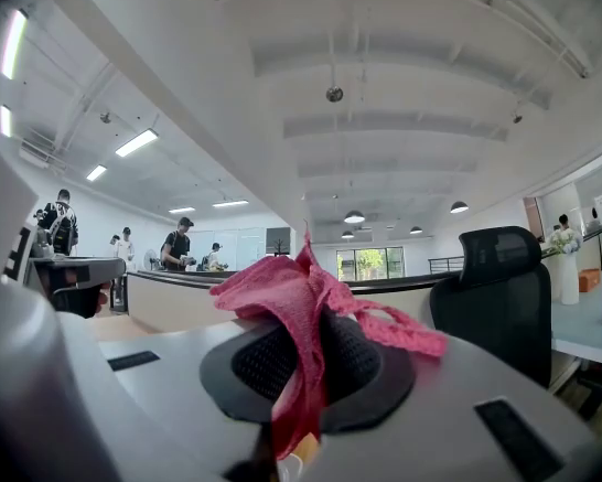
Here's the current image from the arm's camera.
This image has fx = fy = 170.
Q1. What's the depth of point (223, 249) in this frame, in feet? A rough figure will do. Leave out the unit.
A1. 18

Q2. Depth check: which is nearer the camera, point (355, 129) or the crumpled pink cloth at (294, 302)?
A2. crumpled pink cloth at (294, 302)

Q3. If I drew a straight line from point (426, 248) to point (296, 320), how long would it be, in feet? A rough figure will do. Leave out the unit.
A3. 25

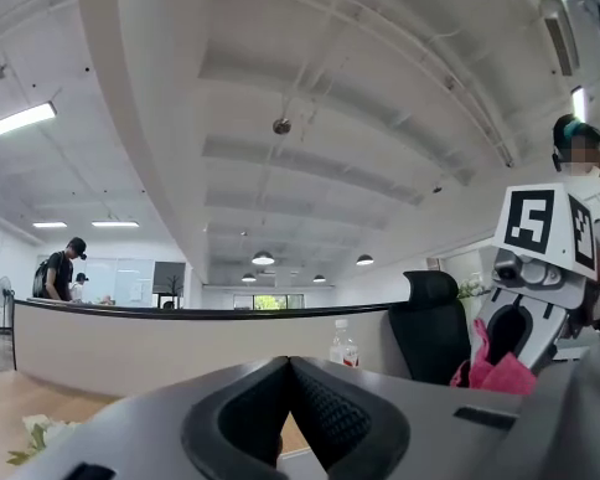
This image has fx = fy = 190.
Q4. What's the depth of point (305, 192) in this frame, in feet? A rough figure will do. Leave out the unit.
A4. 14

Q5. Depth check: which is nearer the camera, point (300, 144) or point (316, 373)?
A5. point (316, 373)

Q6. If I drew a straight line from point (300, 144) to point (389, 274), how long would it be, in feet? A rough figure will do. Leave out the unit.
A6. 15

